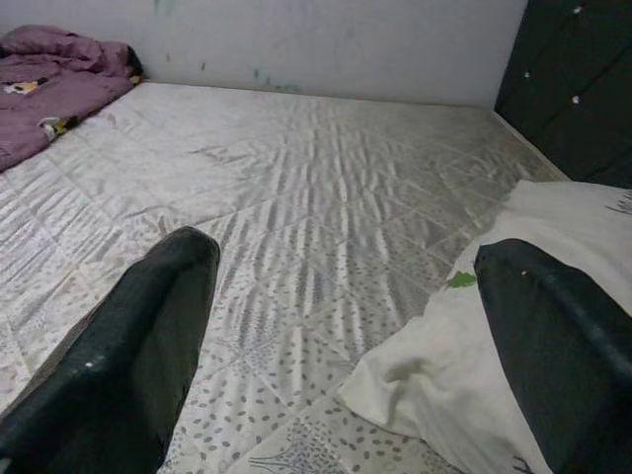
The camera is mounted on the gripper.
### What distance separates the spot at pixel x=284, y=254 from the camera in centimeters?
67.5 cm, roughly.

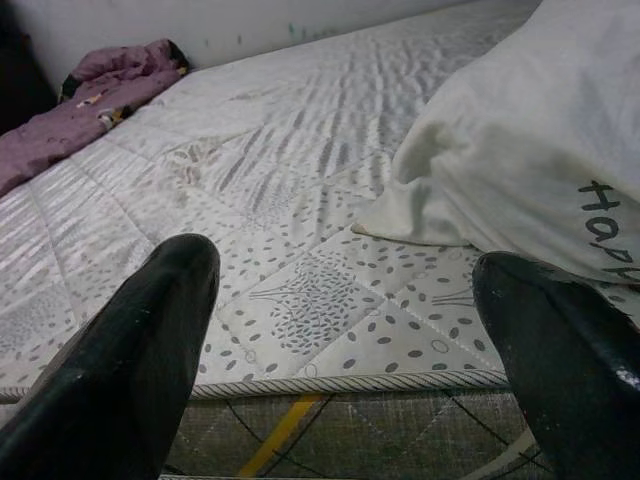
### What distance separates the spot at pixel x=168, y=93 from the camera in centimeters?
125.7 cm, roughly.

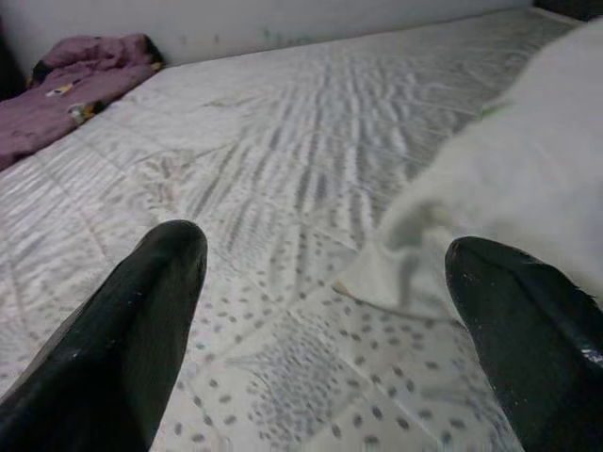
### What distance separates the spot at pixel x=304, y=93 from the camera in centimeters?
85.7 cm, roughly.

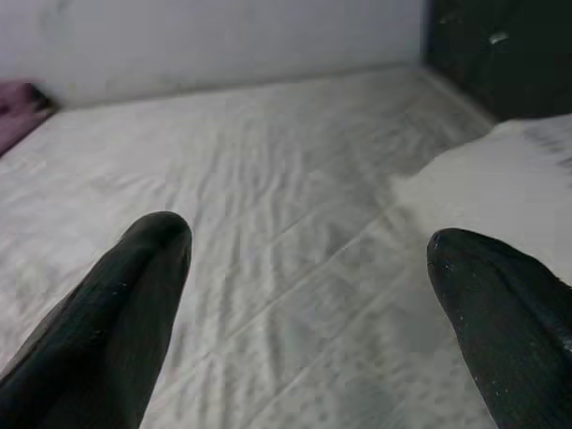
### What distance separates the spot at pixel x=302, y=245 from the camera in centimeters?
59.9 cm, roughly.

